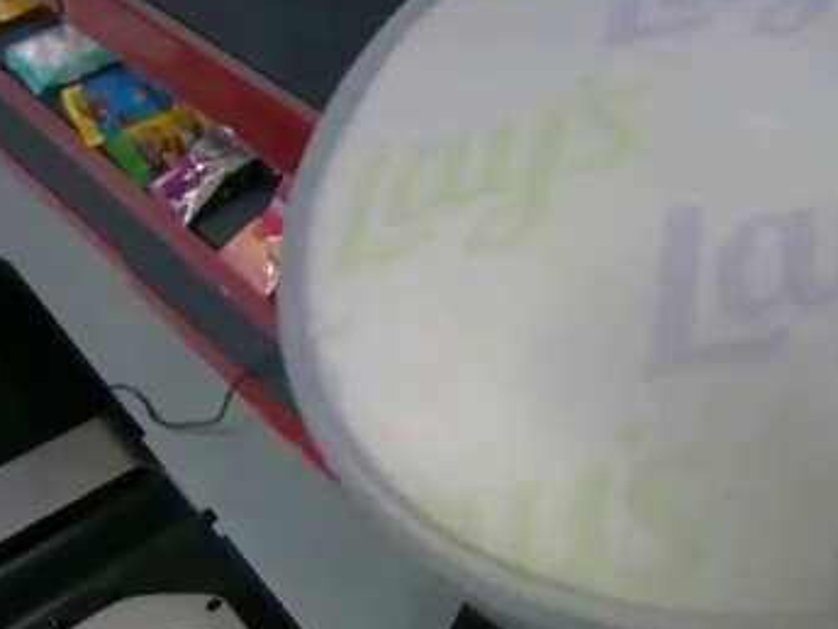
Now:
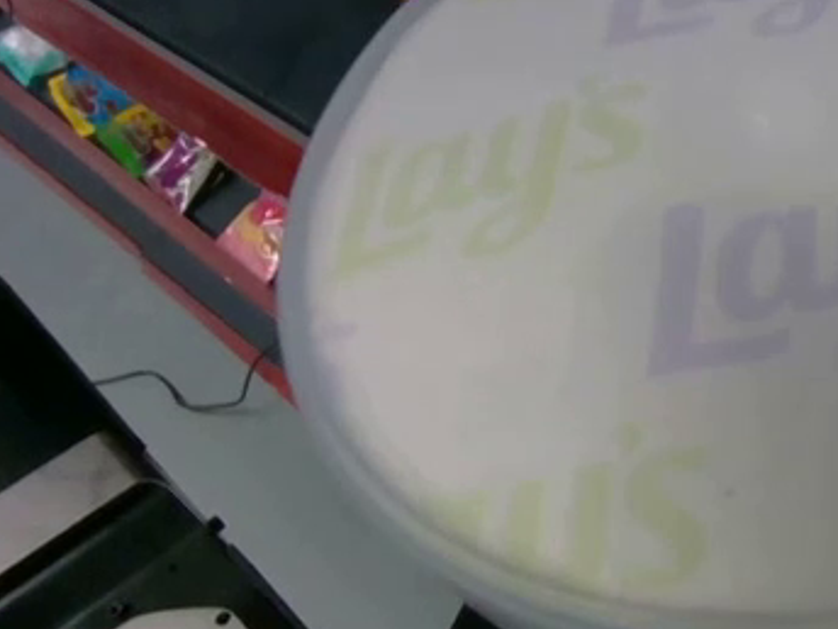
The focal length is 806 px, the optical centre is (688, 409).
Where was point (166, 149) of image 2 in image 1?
[175, 164]
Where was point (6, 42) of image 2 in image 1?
[21, 52]
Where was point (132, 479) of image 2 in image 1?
[130, 463]
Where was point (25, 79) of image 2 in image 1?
[38, 88]
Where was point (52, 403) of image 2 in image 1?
[49, 386]
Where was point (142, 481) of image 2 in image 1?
[140, 465]
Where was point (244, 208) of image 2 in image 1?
[248, 223]
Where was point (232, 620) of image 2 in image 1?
[223, 607]
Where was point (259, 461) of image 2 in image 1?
[232, 482]
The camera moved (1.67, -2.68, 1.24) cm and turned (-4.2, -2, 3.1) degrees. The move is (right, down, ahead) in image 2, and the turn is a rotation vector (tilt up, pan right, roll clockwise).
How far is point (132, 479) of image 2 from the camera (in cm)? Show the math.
Match in image 1: (130, 463)
Lens distortion: small
Without the rotation = (130, 463) rotated by (4.2, 2, -3.1) degrees = (175, 432)
Shift in y = 432 - 479 = -47 px
Pixels from centre = 432 - 409 = 23 px
Depth = (focal length * move down - pixels from centre * move ahead) / shift = (806 * (-2.68) - 23 * 1.24) / (-47) = (-2160.08 - 28.52) / (-47) = -2188.6 / (-47) = 46.6 cm
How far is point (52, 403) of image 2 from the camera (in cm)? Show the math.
Match in image 1: (49, 386)
Lens distortion: small
Without the rotation = (49, 386) rotated by (4.2, 2, -3.1) degrees = (90, 361)
Shift in y = 361 - 403 = -42 px
Pixels from centre = 361 - 409 = -48 px
Depth = (focal length * move down - pixels from centre * move ahead) / shift = (806 * (-2.68) - (-48) * 1.24) / (-42) = (-2160.08 - (-59.52)) / (-42) = -2100.56 / (-42) = 50.0 cm
